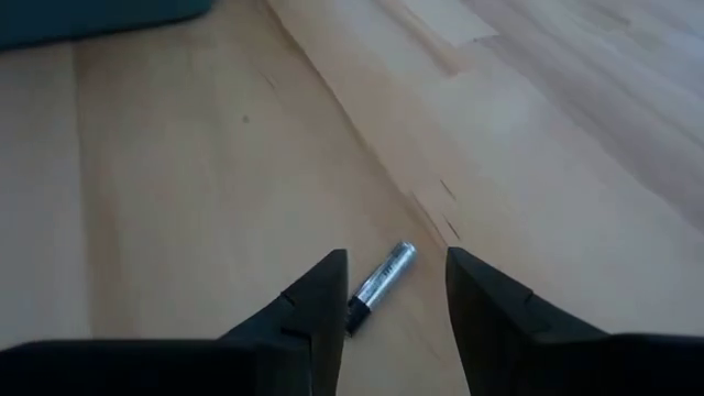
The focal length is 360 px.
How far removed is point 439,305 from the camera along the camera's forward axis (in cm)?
14.2

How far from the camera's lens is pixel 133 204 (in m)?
0.169

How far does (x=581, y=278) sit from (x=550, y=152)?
0.233 ft

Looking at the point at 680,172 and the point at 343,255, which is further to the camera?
the point at 680,172

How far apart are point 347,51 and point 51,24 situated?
0.190m

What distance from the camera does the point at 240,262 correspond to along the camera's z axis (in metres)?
0.152

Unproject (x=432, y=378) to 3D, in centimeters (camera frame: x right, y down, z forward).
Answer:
(2.8, 6.4, 12.7)

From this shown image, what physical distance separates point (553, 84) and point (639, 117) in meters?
0.050

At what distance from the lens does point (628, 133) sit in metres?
0.196

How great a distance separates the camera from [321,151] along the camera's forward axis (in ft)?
0.617

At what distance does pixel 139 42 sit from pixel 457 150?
226 millimetres

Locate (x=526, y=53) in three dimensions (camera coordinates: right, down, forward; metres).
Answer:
(0.115, -0.098, 0.239)

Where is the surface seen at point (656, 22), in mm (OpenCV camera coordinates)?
(220, -129, 260)

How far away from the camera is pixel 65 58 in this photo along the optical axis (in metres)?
0.234

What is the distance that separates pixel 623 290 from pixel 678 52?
0.198 m

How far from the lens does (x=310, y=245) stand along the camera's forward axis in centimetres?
15.6

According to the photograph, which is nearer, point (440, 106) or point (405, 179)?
point (405, 179)

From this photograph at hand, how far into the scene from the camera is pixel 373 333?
0.135 m

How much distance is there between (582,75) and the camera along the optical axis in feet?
0.737

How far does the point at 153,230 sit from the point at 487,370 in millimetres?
148

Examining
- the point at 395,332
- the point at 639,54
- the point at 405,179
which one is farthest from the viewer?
the point at 639,54

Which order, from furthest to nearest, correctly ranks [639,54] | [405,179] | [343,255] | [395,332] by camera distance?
[639,54] > [405,179] > [395,332] > [343,255]
